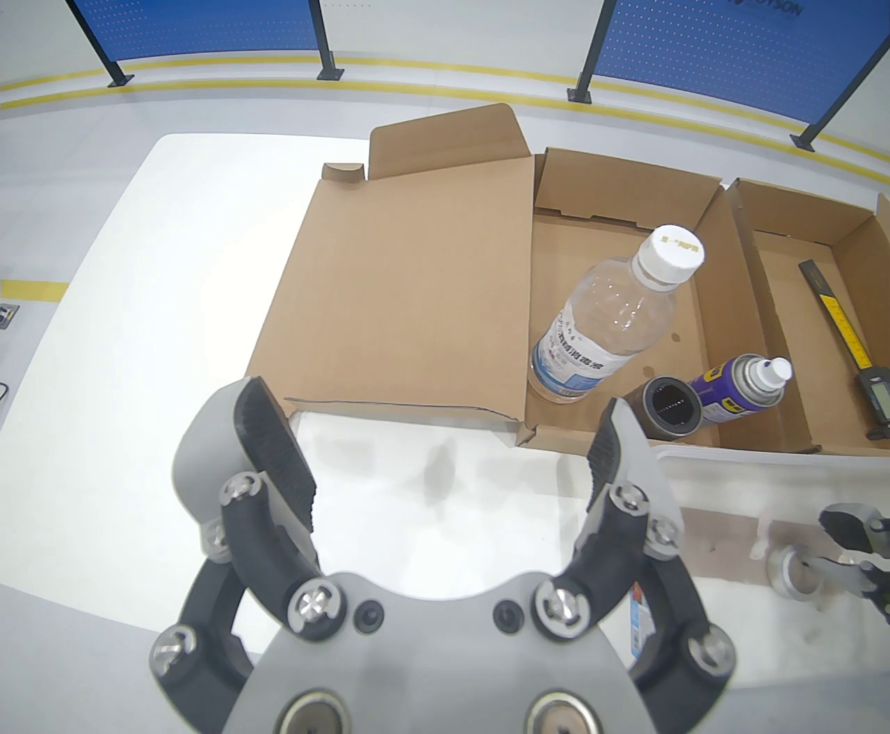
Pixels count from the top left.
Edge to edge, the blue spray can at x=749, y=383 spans four centimetres.
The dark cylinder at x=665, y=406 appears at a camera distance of twenty-seven centimetres.
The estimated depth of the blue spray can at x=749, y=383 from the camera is twenty-three centimetres.
